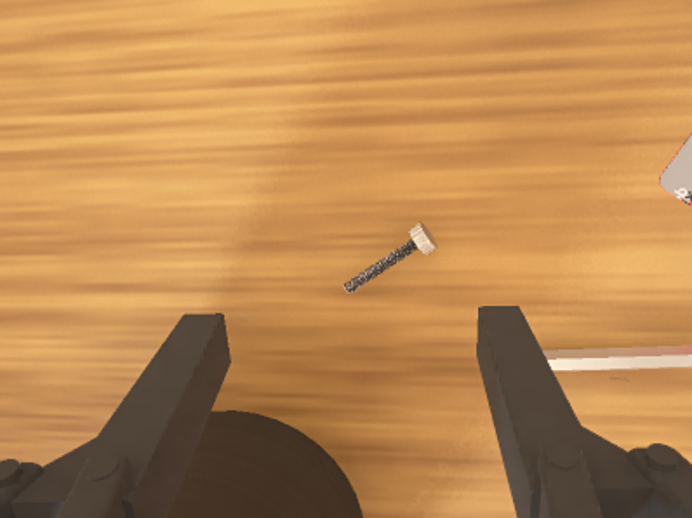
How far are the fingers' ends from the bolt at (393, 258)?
4.4 cm
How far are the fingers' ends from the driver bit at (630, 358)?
8.9 cm
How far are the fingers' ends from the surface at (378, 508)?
9.6 cm
